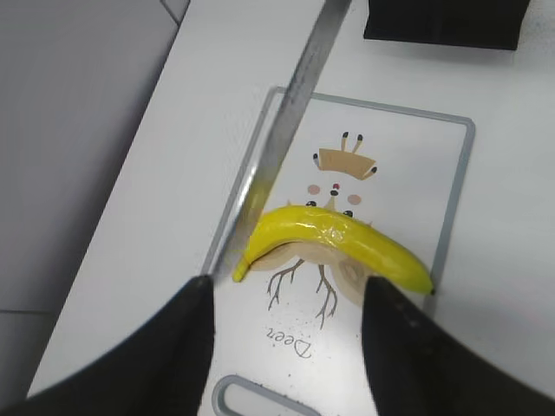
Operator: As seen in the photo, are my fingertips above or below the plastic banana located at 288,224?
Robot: Below
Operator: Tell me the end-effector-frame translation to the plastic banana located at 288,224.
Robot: Right: 4 mm, then down: 86 mm, then forward: 247 mm
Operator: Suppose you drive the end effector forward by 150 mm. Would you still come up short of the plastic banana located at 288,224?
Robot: Yep
